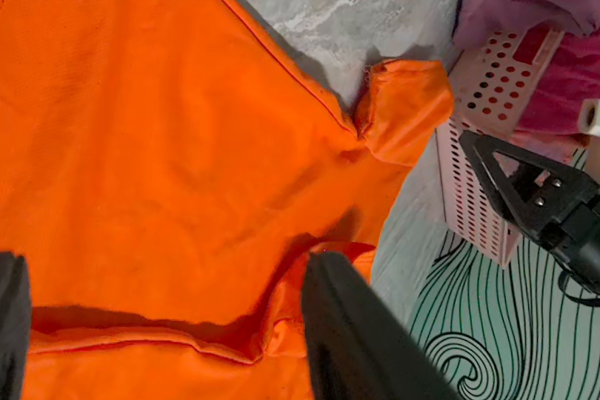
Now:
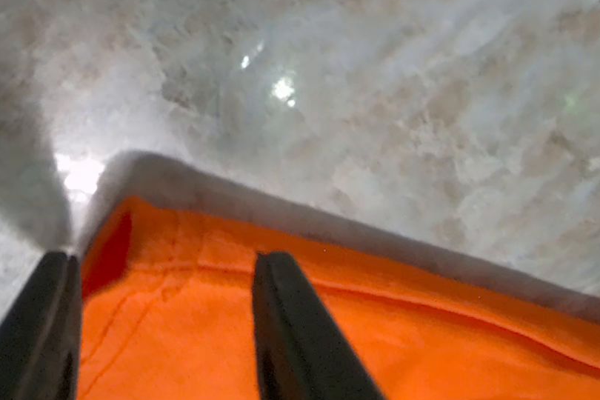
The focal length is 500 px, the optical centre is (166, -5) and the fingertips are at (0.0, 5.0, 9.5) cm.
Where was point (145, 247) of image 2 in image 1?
out of view
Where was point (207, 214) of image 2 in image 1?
out of view
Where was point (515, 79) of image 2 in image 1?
out of view
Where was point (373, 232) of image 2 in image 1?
out of view
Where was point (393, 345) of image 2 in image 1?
[188, 3]
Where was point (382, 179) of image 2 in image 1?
out of view
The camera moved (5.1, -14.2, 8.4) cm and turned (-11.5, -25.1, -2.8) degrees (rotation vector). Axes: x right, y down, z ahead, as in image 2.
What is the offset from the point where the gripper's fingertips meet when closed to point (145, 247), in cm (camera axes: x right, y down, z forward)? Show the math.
Same point in image 1: out of view, so can't triangulate
Depth: about 10.3 cm
Right of the camera: about -0.4 cm
Down from the camera: about 4.9 cm
From the fingertips = (right, down, depth) - fingertips = (-0.4, 4.9, 10.3) - (0.0, 5.0, 9.5) = (-0.4, -0.1, 0.8) cm
Is that point where the fingertips would close? maybe
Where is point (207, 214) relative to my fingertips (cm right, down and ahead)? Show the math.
Same point in image 1: out of view, so can't triangulate
Depth: about 11.3 cm
Right of the camera: about 0.9 cm
Down from the camera: about 4.7 cm
From the fingertips = (right, down, depth) - fingertips = (0.9, 4.7, 11.3) - (0.0, 5.0, 9.5) = (0.9, -0.3, 1.8) cm
Is that point where the fingertips would close? no
